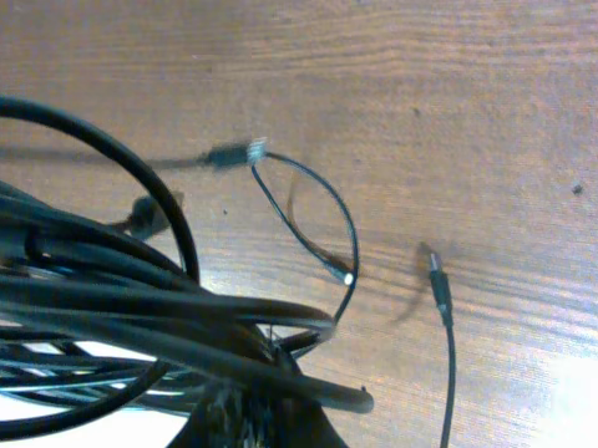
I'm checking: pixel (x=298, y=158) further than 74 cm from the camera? no
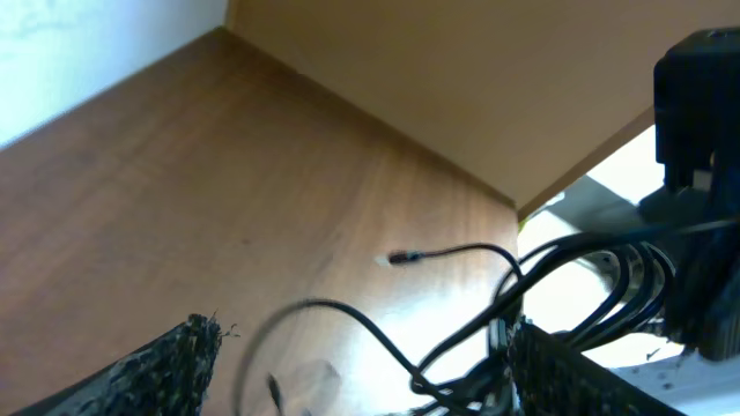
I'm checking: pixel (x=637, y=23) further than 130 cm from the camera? no
